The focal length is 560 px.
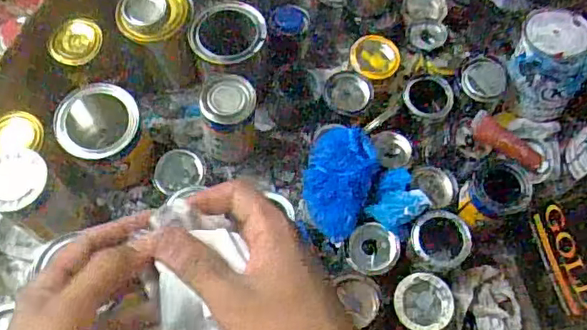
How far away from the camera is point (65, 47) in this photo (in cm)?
75.8

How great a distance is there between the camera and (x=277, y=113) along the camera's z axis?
2.726ft

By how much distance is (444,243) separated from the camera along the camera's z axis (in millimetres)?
771

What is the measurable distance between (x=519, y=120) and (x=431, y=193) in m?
0.18

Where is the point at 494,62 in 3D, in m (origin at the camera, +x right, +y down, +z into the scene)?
(0.287, -0.146, 0.802)

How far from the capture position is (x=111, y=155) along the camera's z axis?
2.393 feet

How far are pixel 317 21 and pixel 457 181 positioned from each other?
1.038 feet

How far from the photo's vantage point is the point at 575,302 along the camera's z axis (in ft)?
2.15

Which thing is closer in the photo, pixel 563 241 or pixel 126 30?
pixel 563 241

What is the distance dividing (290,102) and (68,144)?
312 millimetres

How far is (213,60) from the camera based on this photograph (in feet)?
2.48

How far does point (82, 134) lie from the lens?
0.81 metres

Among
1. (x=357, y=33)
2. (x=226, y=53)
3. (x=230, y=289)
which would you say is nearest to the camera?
(x=230, y=289)

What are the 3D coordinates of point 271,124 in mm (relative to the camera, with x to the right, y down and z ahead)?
(-33, -60, 832)

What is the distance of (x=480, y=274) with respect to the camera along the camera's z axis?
0.75 meters

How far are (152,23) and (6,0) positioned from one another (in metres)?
0.30

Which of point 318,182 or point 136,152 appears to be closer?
point 318,182

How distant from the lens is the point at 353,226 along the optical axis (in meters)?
0.72

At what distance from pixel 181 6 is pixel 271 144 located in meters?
0.23

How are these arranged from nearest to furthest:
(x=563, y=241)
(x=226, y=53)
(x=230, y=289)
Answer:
(x=230, y=289)
(x=563, y=241)
(x=226, y=53)

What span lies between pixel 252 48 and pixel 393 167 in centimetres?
25.1

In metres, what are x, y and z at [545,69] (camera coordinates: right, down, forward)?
(0.340, -0.128, 0.756)

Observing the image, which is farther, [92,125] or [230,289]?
[92,125]
